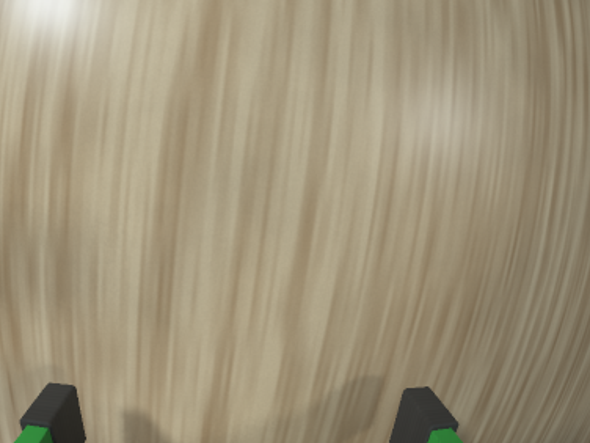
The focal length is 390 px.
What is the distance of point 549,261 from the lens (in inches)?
4.93

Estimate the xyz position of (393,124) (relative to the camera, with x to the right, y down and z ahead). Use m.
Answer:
(0.030, -0.029, 0.112)

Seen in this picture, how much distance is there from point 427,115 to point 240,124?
5.7 cm

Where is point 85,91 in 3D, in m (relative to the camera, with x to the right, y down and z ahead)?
(-0.060, -0.041, 0.099)

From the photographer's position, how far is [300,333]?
0.380 ft

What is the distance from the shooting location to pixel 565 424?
0.458 feet

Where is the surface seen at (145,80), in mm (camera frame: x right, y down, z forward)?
(-41, -42, 101)

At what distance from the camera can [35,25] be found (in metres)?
0.094

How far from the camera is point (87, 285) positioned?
0.106 meters

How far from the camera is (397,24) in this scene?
10.9 centimetres

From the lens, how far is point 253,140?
4.23 inches

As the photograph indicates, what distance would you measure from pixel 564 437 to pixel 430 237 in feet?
0.450

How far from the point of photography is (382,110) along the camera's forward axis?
111 millimetres

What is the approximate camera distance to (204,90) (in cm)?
10.4
